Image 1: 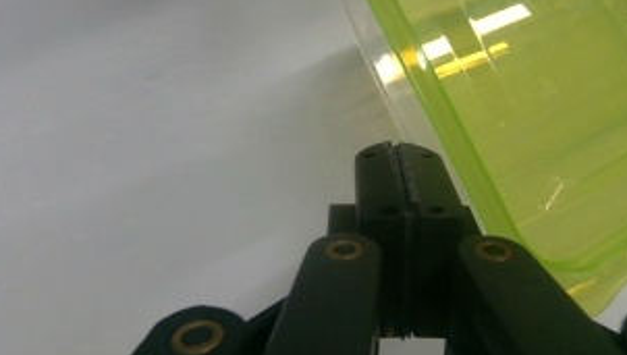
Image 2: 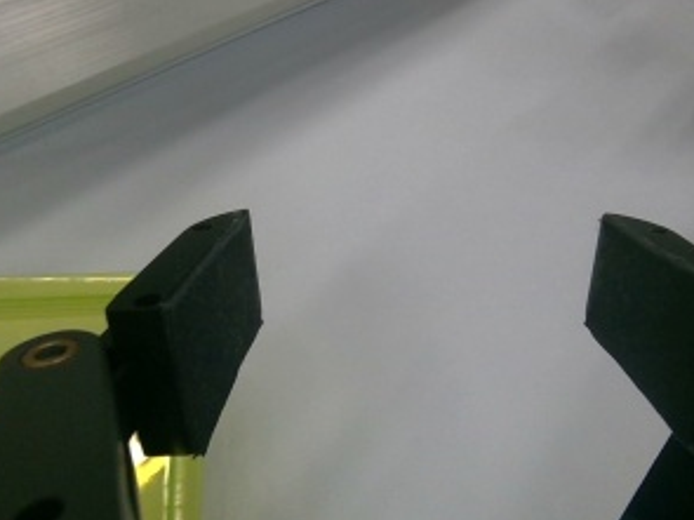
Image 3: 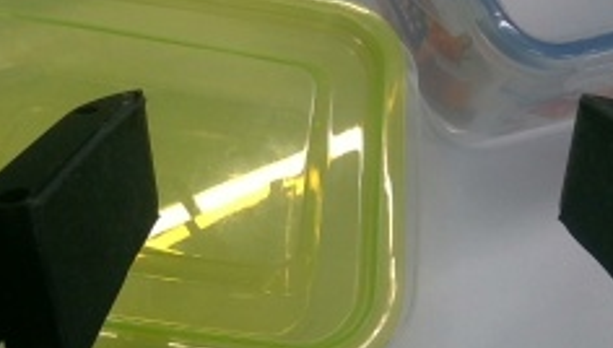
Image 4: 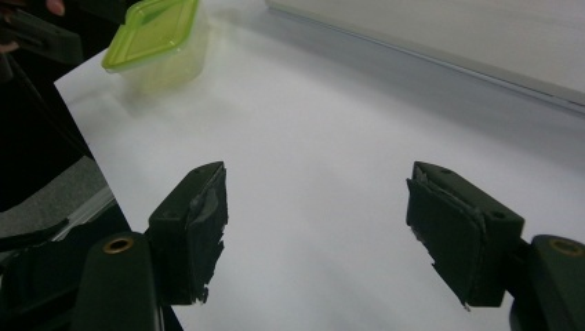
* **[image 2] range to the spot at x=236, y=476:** 0.17 m
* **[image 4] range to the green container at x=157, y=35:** 0.36 m
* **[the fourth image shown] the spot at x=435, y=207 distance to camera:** 0.09 m
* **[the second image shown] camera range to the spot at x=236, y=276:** 0.10 m
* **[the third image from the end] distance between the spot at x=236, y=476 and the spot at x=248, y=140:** 0.15 m
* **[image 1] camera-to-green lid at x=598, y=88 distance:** 0.17 m
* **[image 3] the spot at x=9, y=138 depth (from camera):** 0.19 m
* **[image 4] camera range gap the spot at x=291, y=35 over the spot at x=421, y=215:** 0.26 m
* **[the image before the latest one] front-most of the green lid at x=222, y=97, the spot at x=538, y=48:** the spot at x=538, y=48
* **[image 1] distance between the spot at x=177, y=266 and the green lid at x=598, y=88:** 0.17 m
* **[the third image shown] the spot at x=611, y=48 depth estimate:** 0.16 m
